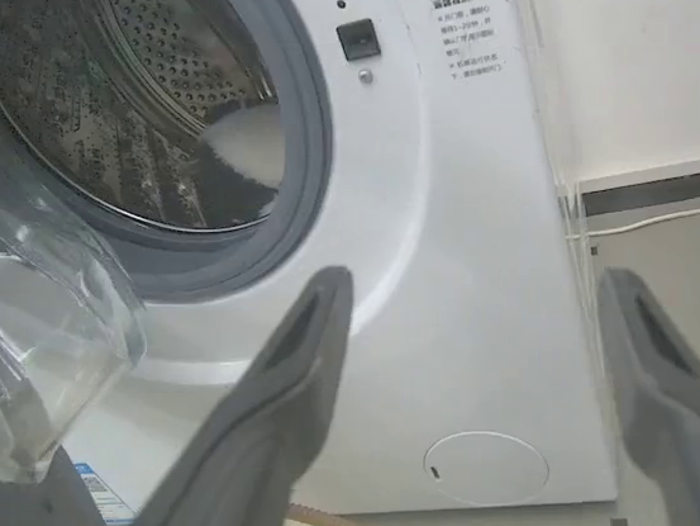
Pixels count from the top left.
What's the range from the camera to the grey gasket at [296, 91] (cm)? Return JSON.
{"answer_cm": 39.8}

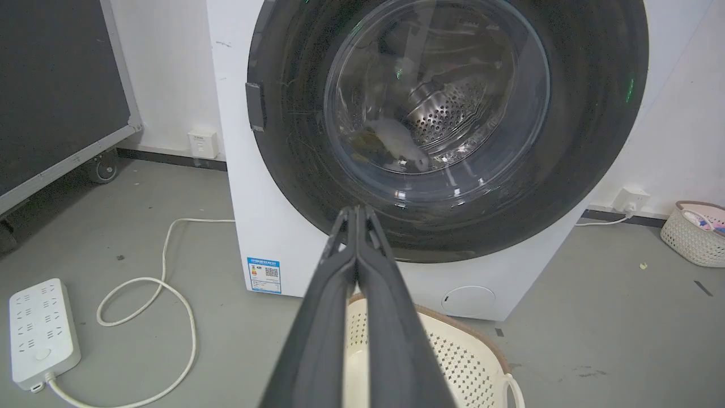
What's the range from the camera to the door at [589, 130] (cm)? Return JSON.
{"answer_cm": 34.3}

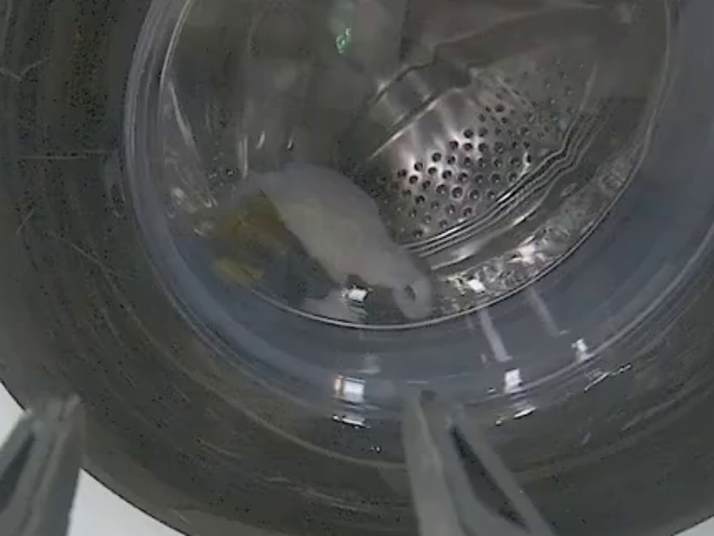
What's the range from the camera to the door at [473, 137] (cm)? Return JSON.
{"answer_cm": 44.8}

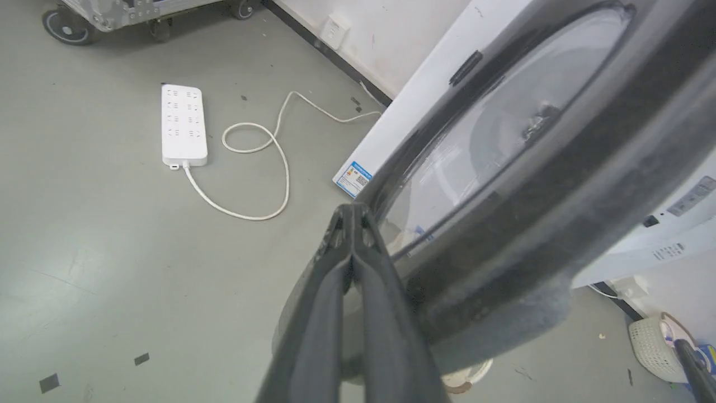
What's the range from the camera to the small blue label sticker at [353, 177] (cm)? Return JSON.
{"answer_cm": 73.8}

